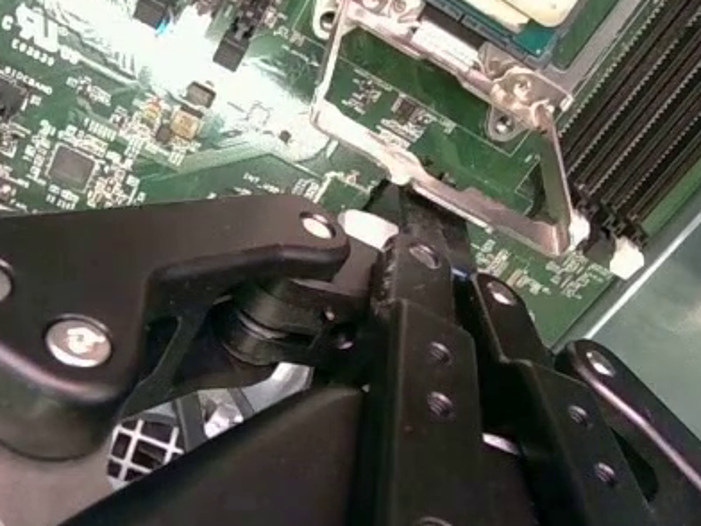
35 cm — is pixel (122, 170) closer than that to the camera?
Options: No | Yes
Yes
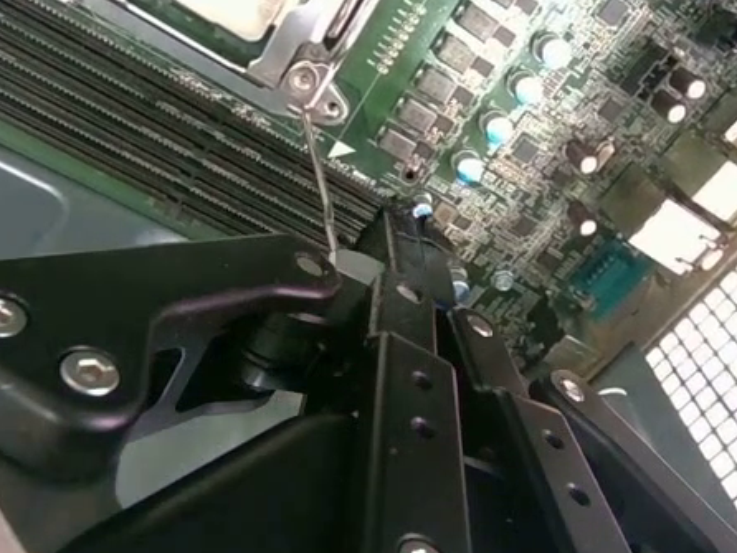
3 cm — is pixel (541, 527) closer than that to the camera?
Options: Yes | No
No
